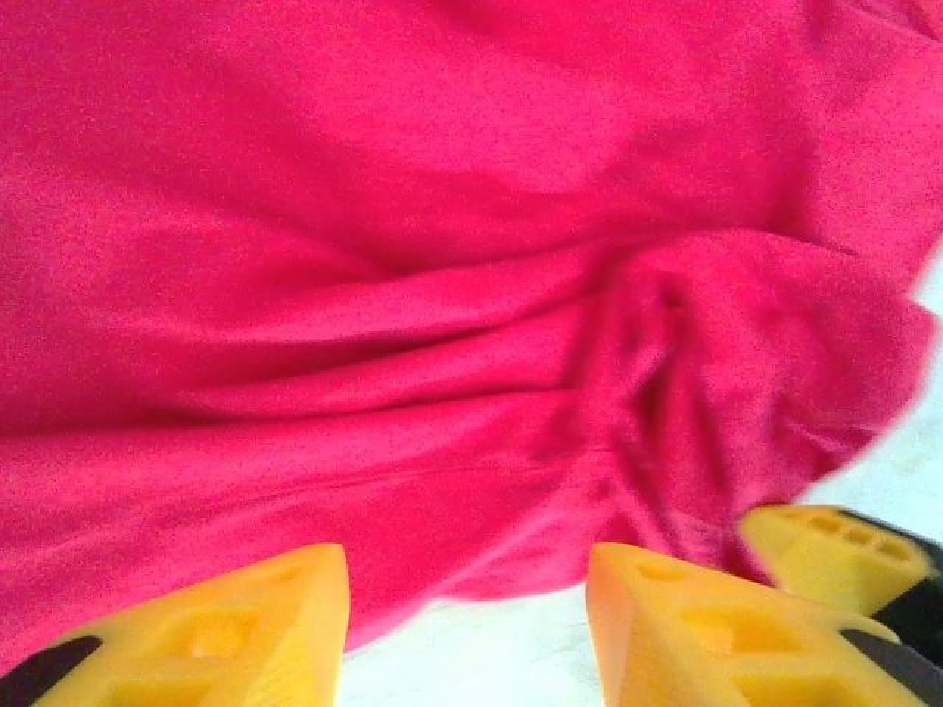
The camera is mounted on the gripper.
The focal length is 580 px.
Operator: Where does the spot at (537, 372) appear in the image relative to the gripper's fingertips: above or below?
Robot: above
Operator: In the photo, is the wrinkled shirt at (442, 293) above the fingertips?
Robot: yes
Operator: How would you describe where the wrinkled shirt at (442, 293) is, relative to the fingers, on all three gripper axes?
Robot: left: 0.008 metres / up: 0.003 metres / forward: 0.124 metres
